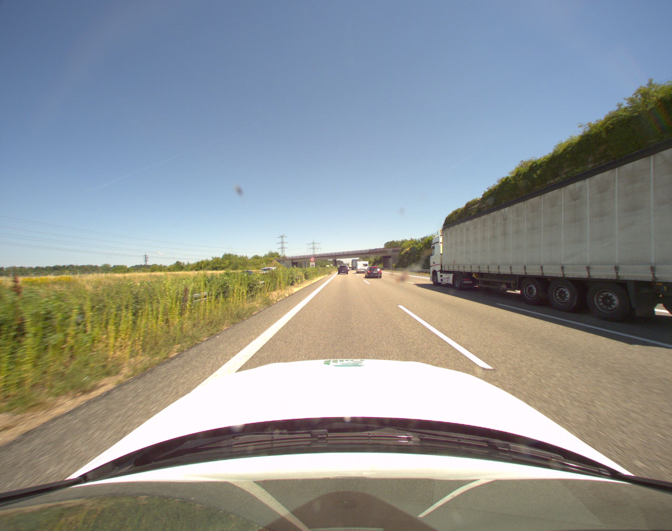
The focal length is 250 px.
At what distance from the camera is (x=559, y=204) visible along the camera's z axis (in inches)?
310

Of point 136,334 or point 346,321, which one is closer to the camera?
point 136,334

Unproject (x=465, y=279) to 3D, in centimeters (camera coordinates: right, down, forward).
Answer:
(706, 88, 1419)

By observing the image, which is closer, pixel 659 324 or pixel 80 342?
pixel 80 342

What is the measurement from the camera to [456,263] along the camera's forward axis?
49.0ft

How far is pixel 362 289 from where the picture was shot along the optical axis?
16.2 metres

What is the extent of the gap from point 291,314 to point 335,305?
2.21 metres

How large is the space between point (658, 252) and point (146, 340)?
1056cm

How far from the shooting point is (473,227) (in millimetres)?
13117

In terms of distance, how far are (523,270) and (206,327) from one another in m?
10.6

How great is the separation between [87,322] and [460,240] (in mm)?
15324

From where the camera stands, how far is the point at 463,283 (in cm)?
1419

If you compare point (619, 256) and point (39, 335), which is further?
point (619, 256)

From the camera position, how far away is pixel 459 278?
14.8 metres

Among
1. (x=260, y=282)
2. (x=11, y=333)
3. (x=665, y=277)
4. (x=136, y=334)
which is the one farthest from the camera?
(x=260, y=282)

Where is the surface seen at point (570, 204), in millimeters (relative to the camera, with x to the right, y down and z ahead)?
(6838, -1748, 7478)

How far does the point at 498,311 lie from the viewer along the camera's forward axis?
798 cm

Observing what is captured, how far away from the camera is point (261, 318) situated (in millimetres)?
7508

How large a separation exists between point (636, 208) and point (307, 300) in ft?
34.0

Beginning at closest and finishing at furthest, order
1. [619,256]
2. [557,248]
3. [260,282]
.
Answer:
[619,256] → [557,248] → [260,282]

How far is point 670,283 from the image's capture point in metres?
5.23

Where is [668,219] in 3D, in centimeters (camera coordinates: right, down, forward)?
(680, -90, 521)

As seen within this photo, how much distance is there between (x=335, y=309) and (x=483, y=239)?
27.1ft
